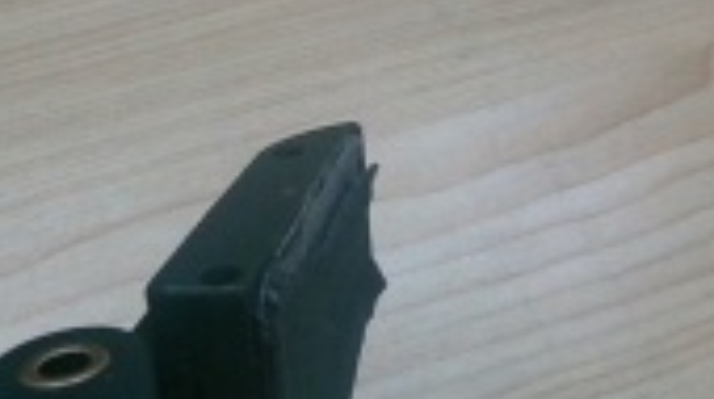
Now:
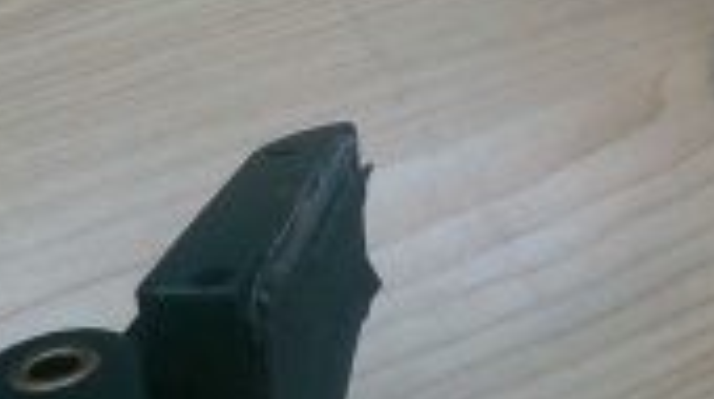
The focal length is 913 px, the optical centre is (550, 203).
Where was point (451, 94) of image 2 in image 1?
[512, 55]
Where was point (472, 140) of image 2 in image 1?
[531, 97]
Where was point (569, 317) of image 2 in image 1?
[619, 261]
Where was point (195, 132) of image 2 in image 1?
[273, 77]
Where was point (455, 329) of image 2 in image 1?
[512, 267]
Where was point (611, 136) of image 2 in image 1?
[662, 100]
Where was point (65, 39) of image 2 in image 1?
out of view
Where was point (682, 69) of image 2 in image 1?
out of view
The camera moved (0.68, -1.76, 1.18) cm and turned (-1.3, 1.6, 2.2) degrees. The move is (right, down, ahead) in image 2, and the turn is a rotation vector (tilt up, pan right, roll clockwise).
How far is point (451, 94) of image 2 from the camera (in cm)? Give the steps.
In image 1: (512, 55)
Lens distortion: small
Corrected for the turn = (512, 55) rotated by (1.3, -1.6, -2.2) degrees = (480, 35)
Parallax in y = 35 - 94 = -59 px
Pixels from centre = 35 - 203 = -168 px
Depth = (focal length × move down - pixels from centre × move ahead) / parallax = (913 × (-1.76) - (-168) × 1.18) / (-59) = (-1606.88 - (-198.24)) / (-59) = -1408.64 / (-59) = 23.9 cm
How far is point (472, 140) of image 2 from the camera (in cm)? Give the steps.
In image 1: (531, 97)
Lens distortion: small
Corrected for the turn = (531, 97) rotated by (1.3, -1.6, -2.2) degrees = (501, 77)
Parallax in y = 77 - 140 = -63 px
Pixels from centre = 77 - 203 = -126 px
Depth = (focal length × move down - pixels from centre × move ahead) / parallax = (913 × (-1.76) - (-126) × 1.18) / (-63) = (-1606.88 - (-148.68)) / (-63) = -1458.2 / (-63) = 23.1 cm
